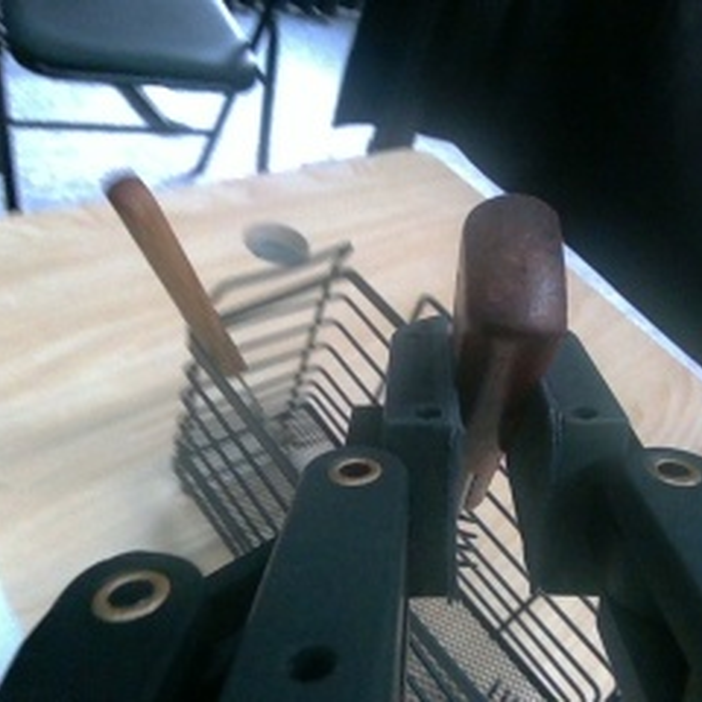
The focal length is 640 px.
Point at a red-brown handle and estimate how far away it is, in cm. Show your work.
Pixel: (510, 311)
Edges: (454, 352), (554, 352)
Apparent size = 554 − 454 = 100 px
True size ≈ 1.3 cm
Depth = focal length × true size / apparent size = 640 × 1.3 / 100 = 8.3 cm
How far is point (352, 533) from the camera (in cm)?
6.2
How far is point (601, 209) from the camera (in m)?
1.403
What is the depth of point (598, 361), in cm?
51.5
